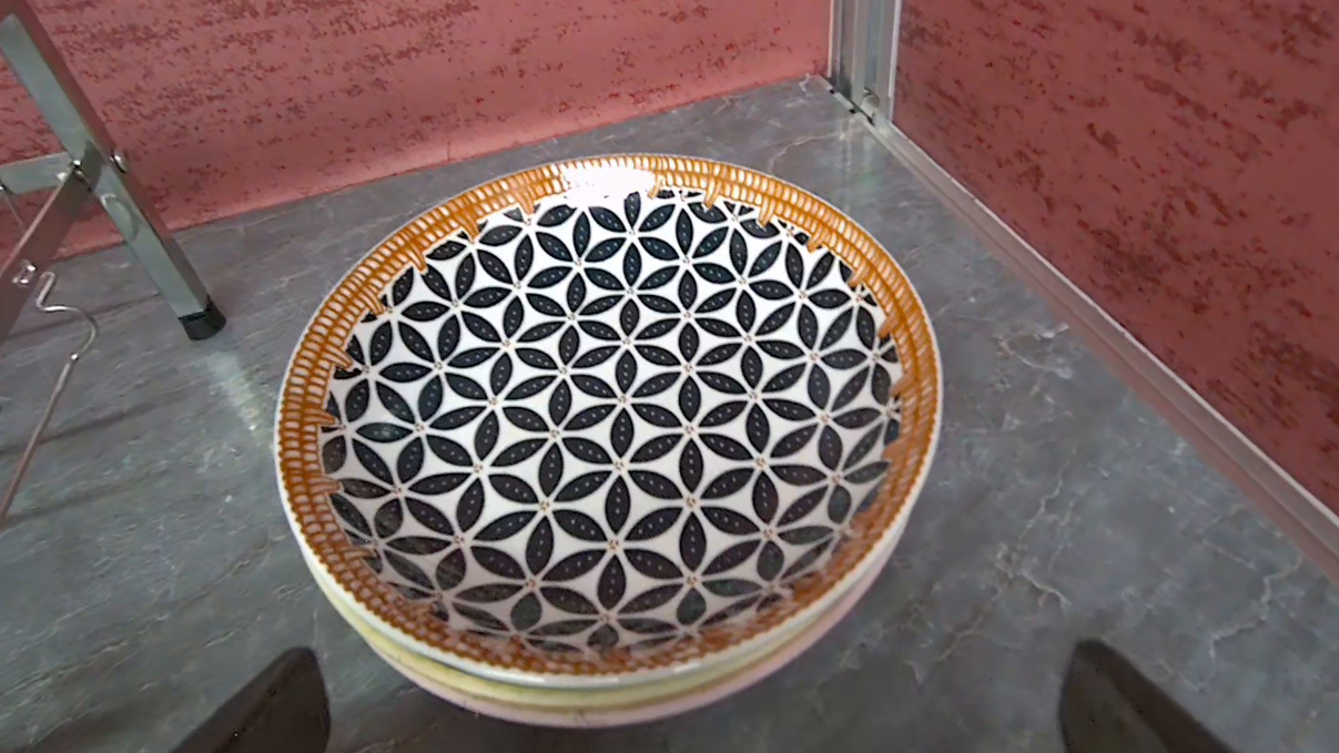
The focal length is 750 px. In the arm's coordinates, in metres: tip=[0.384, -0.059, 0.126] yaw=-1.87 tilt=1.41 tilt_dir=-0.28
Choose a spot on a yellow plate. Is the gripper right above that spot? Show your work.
Yellow plate: pixel (442, 650)
Where the gripper would land: below the image
Gap right in the image ≈ -0.060 m
Gap up in the image ≈ 0.042 m
Image right, in the arm's axes = (cos(yaw), sin(yaw)) = (cos(-1.87), sin(-1.87)) = (-0.295, -0.956)
Image up, in the arm's axes = (-sin(yaw), cos(yaw)) = (0.956, -0.295)
Move = gap right × image right + gap up × image up = -0.060 × (-0.295, -0.956) + 0.042 × (0.956, -0.295) = (0.058, 0.045) m
Goal = tip + move = (0.384, -0.059) + (0.058, 0.045) = (0.442, -0.014) m
Length of the move = √(0.058² + 0.045²) = 0.073 m
Lined up (within 0.02 m)? 0.073 ≥ 0.02, so no
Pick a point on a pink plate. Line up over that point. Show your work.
Pink plate: pixel (611, 716)
Where the gripper would land: below the image
Gap right in the image ≈ -0.025 m
Gap up in the image ≈ 0.036 m
Image right, in the arm's axes = (cos(yaw), sin(yaw)) = (cos(-1.87), sin(-1.87)) = (-0.295, -0.956)
Image up, in the arm's axes = (-sin(yaw), cos(yaw)) = (0.956, -0.295)
Move = gap right × image right + gap up × image up = -0.025 × (-0.295, -0.956) + 0.036 × (0.956, -0.295) = (0.042, 0.013) m
Goal = tip + move = (0.384, -0.059) + (0.042, 0.013) = (0.426, -0.046) m
Length of the move = √(0.042² + 0.013²) = 0.044 m
Lined up before moving (within 0.02 m)? 0.044 ≥ 0.02, so no
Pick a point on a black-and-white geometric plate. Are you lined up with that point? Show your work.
Black-and-white geometric plate: pixel (610, 414)
Where the gripper would land: below the image
Gap right in the image ≈ -0.033 m
Gap up in the image ≈ 0.134 m
Image right, in the arm's axes = (cos(yaw), sin(yaw)) = (cos(-1.87), sin(-1.87)) = (-0.295, -0.956)
Image up, in the arm's axes = (-sin(yaw), cos(yaw)) = (0.956, -0.295)
Move = gap right × image right + gap up × image up = -0.033 × (-0.295, -0.956) + 0.134 × (0.956, -0.295) = (0.138, -0.008) m
Goal = tip + move = (0.384, -0.059) + (0.138, -0.008) = (0.522, -0.067) m
Length of the move = √(0.138² + (-0.008)²) = 0.138 m
Lined up (within 0.02 m)? 0.138 ≥ 0.02, so no
